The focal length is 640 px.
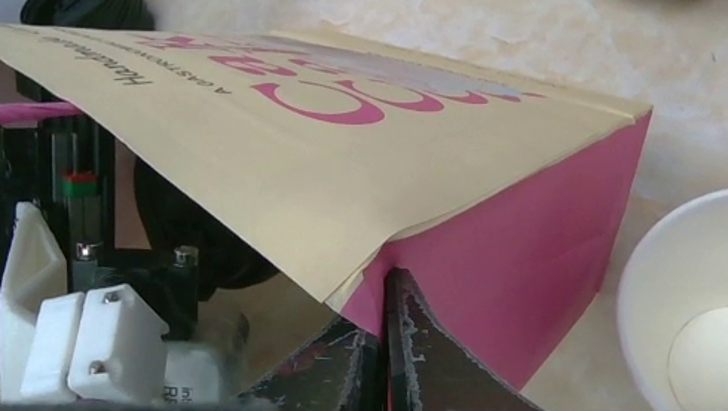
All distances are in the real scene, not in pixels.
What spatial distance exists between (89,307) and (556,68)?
37.0cm

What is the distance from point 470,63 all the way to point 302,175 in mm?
343

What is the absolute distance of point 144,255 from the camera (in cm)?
14.2

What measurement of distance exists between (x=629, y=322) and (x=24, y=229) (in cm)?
17.9

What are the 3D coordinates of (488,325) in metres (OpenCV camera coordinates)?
(0.040, 0.038, 0.204)

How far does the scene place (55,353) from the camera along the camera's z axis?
0.108m

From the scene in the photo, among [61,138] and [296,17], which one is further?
[296,17]

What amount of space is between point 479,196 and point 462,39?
33.5cm

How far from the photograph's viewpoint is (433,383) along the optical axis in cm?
8.3

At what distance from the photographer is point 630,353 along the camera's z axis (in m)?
0.203

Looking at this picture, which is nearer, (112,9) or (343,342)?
(343,342)

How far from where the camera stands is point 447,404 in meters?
0.076

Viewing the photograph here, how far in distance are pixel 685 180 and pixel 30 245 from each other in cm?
33.2

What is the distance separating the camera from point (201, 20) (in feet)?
1.937

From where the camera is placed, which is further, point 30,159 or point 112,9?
point 112,9

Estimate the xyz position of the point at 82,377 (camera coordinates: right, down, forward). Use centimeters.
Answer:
(-4.5, 2.8, 10.6)

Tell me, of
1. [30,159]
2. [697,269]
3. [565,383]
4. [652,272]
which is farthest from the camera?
[565,383]

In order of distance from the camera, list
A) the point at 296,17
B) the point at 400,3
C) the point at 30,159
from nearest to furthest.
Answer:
the point at 30,159
the point at 400,3
the point at 296,17

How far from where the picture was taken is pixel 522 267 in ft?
0.692

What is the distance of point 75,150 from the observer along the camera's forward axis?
0.557 ft

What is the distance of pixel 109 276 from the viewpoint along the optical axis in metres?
0.131

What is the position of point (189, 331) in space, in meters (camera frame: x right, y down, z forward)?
(-0.035, 0.025, 0.131)
